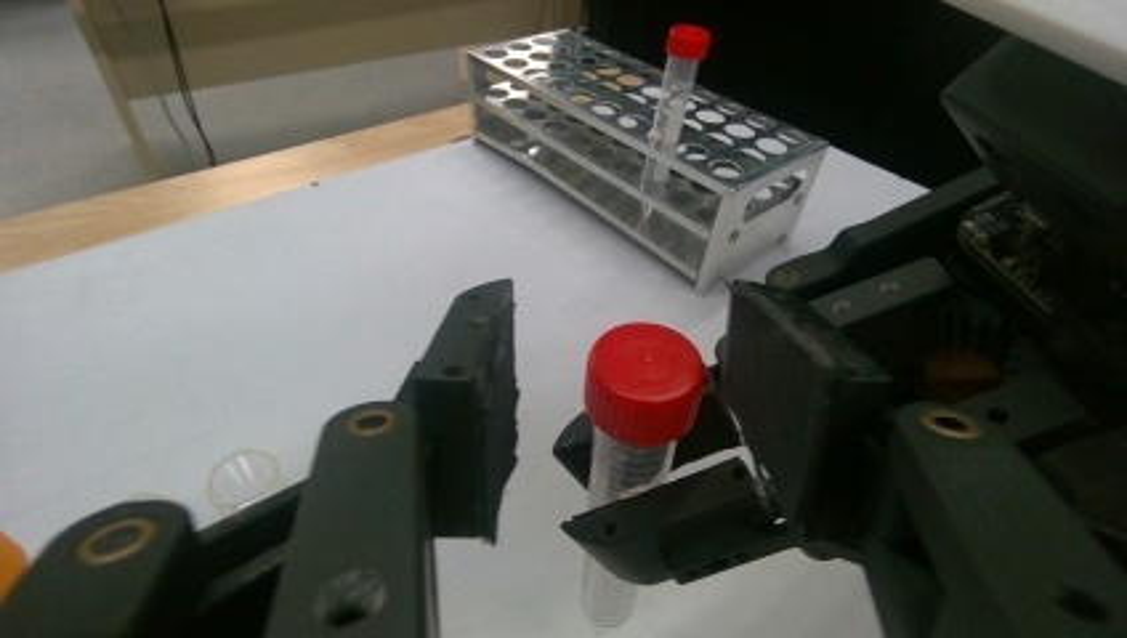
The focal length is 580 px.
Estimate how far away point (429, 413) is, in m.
0.076
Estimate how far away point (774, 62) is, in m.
1.133
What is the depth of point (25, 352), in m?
0.285
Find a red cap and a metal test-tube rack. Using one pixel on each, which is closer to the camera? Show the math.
Red cap: at (647, 376), depth: about 10.1 cm
Metal test-tube rack: at (564, 94), depth: about 38.3 cm
Depths: 10.1 < 38.3
Answer: red cap
